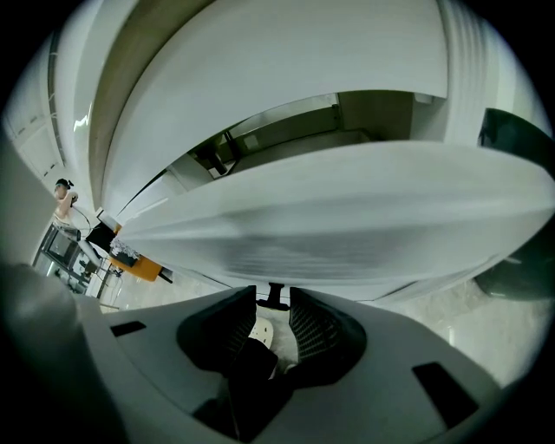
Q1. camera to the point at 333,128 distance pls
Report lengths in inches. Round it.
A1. Approx. 15 inches

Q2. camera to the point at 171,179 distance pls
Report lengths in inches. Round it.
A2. Approx. 6 inches

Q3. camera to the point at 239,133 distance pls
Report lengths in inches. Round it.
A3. Approx. 18 inches

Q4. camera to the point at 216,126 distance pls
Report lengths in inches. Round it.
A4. Approx. 3 inches

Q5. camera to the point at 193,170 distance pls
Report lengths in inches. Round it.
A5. Approx. 7 inches

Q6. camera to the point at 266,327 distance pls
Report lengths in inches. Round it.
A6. Approx. 20 inches

